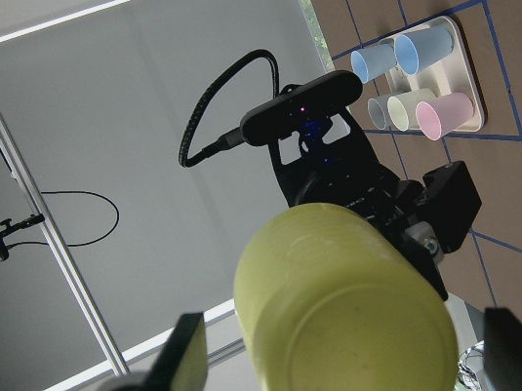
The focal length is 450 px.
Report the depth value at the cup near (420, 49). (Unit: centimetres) 79.1 cm
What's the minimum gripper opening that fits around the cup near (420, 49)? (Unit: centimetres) 6.6 cm
